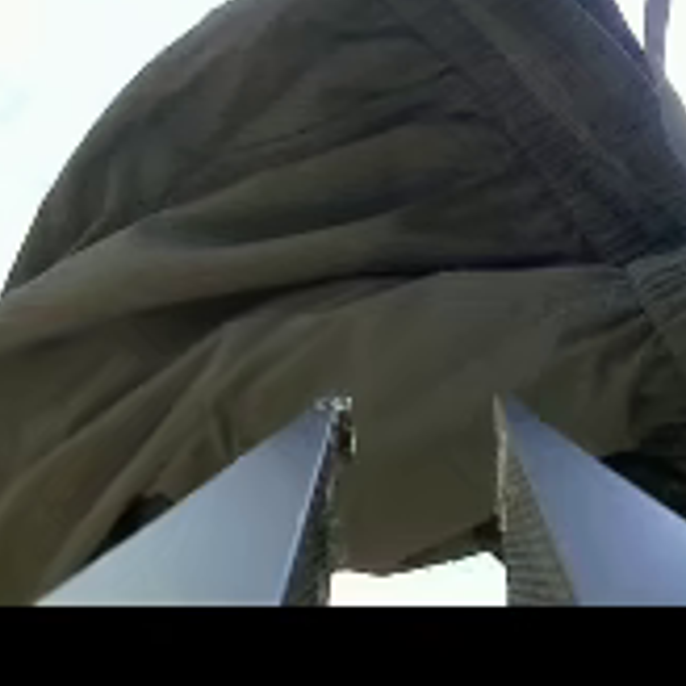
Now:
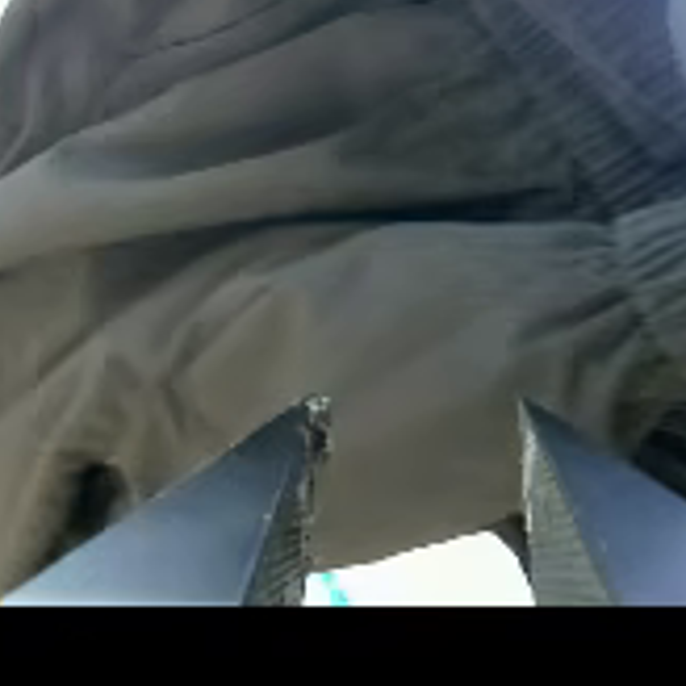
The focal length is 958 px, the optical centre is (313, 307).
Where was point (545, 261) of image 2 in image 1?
[577, 293]
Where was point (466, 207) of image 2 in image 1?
[498, 272]
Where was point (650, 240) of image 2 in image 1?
[657, 274]
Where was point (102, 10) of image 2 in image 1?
[191, 115]
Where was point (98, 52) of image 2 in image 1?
[180, 150]
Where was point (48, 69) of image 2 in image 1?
[130, 163]
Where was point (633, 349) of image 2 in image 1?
[648, 350]
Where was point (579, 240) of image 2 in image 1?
[602, 278]
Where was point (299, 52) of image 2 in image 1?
[362, 151]
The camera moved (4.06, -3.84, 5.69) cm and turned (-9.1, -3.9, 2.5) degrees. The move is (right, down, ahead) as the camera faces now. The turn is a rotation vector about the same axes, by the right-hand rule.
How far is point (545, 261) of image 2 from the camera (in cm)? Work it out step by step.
In image 1: (577, 293)
Lens distortion: small
Without the rotation = (577, 293) rotated by (9.1, 3.9, -2.5) degrees = (649, 124)
Disparity in y = 124 - 261 = -137 px
Pixels from centre = 124 - 307 = -183 px
Depth = (focal length * move down - pixels from centre * move ahead) / disparity = (958 * (-3.84) - (-183) * 5.69) / (-137) = (-3678.72 - (-1041.27)) / (-137) = -2637.45 / (-137) = 19.3 cm
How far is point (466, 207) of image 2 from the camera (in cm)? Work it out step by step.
In image 1: (498, 272)
Lens distortion: small
Without the rotation = (498, 272) rotated by (9.1, 3.9, -2.5) degrees = (566, 106)
Disparity in y = 106 - 207 = -101 px
Pixels from centre = 106 - 307 = -201 px
Depth = (focal length * move down - pixels from centre * move ahead) / disparity = (958 * (-3.84) - (-201) * 5.69) / (-101) = (-3678.72 - (-1143.69)) / (-101) = -2535.03 / (-101) = 25.1 cm
